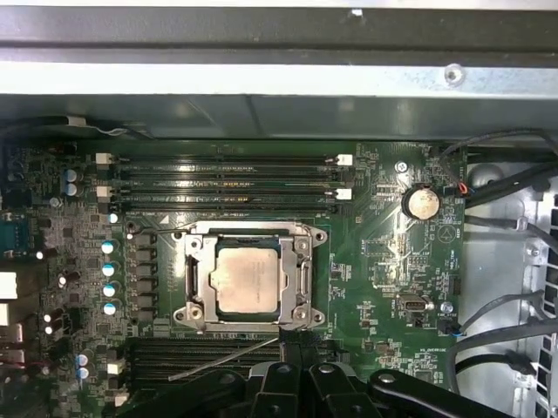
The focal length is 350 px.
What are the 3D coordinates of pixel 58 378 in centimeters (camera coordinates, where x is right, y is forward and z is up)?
(-15.5, 24.2, -11.7)

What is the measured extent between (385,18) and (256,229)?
6.61 inches

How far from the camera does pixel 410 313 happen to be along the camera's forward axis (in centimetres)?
23.4

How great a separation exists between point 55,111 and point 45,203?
0.306 ft

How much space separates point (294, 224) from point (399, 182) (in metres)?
0.07

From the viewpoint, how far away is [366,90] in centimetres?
7.7

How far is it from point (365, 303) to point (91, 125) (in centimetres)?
20.3

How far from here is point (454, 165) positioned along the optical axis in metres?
0.23

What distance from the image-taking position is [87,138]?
227 millimetres

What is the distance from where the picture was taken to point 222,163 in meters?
0.23

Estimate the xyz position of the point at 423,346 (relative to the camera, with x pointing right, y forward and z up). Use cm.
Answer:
(10.1, 23.9, -9.2)

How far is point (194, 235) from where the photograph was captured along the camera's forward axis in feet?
0.74

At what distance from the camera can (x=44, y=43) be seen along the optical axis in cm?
7.5

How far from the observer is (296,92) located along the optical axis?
7.7 cm

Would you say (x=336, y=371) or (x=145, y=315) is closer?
(x=336, y=371)

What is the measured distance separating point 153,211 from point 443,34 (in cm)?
20.0

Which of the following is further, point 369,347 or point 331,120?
point 369,347

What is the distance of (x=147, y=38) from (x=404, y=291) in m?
0.22

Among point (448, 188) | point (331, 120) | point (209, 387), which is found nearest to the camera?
point (209, 387)

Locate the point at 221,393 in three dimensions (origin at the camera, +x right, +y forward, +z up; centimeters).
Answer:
(-1.6, 10.1, -5.3)

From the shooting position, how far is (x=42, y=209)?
23.2 centimetres

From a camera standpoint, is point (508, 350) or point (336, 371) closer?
point (336, 371)

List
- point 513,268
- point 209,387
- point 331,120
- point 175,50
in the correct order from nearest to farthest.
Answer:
1. point 175,50
2. point 209,387
3. point 331,120
4. point 513,268
